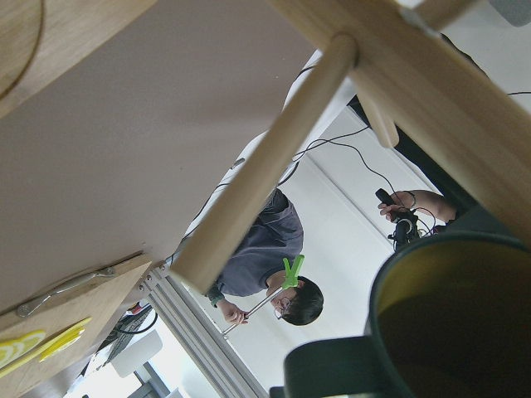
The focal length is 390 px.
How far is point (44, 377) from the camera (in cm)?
63.3
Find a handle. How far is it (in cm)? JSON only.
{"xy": [331, 364], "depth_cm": 11.3}
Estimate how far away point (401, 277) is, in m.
0.138
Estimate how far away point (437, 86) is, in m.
0.106
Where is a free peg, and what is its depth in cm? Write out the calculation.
Position in the image: (266, 158)
Edge pixels: (253, 150), (284, 171)
Size in the image = √((284 - 253)² + (171 - 150)²) = 37 px
True size ≈ 1.0 cm
Depth = focal length × true size / size in the image = 390 × 1.0 / 37 = 10.5 cm
